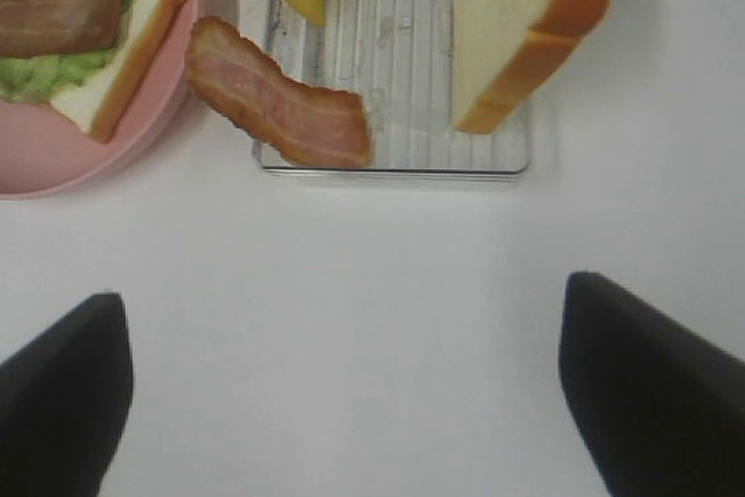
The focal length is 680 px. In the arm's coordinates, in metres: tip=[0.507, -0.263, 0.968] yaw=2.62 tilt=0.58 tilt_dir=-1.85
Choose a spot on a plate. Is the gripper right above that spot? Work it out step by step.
Plate: pixel (3, 150)
Where the gripper would land: (394, 304)
Gap right in the image ~ -0.236 m
Gap up in the image ~ 0.091 m
Image right, in the arm's axes = (cos(yaw), sin(yaw)) = (cos(2.62), sin(2.62)) = (-0.867, 0.498)
Image up, in the arm's axes = (-sin(yaw), cos(yaw)) = (-0.498, -0.867)
Move = gap right * image right + gap up * image up = -0.236 * (-0.867, 0.498) + 0.091 * (-0.498, -0.867) = (0.159, -0.196) m
Target = tip + move = (0.507, -0.263) + (0.159, -0.196) = (0.666, -0.459) m
Distance to move = sqrt(0.159**2 + (-0.196)**2) = 0.252 m
Lined up (within 0.02 m)? 0.252 >= 0.02, so no
